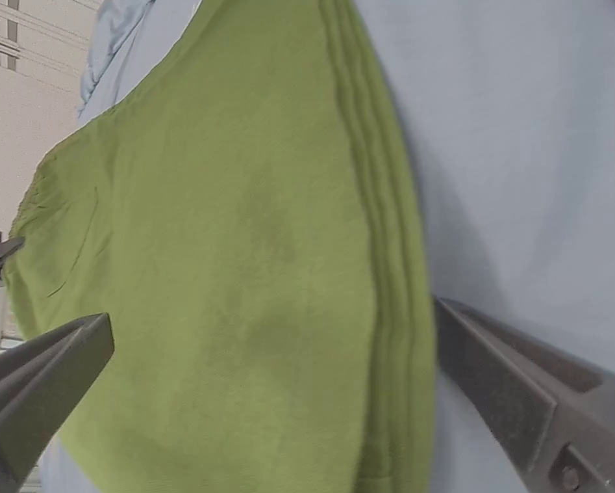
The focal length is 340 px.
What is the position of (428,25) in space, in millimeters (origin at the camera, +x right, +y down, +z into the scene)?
(40, -66, 88)

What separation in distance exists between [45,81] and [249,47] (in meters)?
2.569

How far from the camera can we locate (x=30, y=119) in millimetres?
1864

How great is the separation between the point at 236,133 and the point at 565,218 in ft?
0.400

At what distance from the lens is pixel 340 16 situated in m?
0.109

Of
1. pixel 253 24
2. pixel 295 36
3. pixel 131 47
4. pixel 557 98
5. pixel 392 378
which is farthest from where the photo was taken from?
pixel 131 47

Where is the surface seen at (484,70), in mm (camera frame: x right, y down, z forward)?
(48, -43, 76)

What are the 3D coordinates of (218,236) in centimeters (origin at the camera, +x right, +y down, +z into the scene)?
(-3.5, -0.3, 13.3)

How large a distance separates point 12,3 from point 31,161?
1.438 meters

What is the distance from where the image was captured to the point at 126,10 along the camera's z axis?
1.760ft

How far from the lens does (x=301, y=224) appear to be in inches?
4.23

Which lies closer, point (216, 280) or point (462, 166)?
point (462, 166)

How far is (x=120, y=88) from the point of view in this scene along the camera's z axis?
44.5 cm

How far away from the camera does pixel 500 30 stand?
2.83 inches

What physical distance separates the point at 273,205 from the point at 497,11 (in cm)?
9.2

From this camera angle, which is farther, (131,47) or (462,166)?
(131,47)

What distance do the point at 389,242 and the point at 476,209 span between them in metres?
0.024

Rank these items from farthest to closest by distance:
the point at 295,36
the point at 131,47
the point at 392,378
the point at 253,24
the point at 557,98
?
the point at 131,47 > the point at 253,24 > the point at 295,36 > the point at 392,378 > the point at 557,98

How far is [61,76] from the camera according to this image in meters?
1.648

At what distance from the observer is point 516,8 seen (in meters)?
0.068

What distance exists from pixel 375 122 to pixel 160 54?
32.7cm

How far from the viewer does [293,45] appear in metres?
0.118

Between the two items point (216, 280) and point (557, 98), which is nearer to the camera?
point (557, 98)
